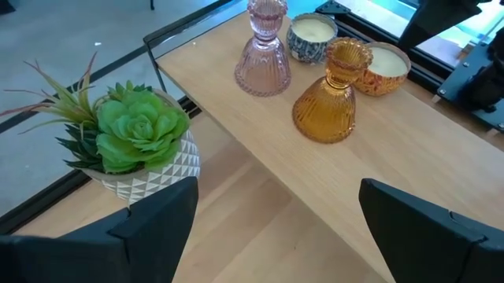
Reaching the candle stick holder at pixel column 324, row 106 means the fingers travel 5.9 centimeters right, 0.4 centimeters up and 15.4 centimeters forward.
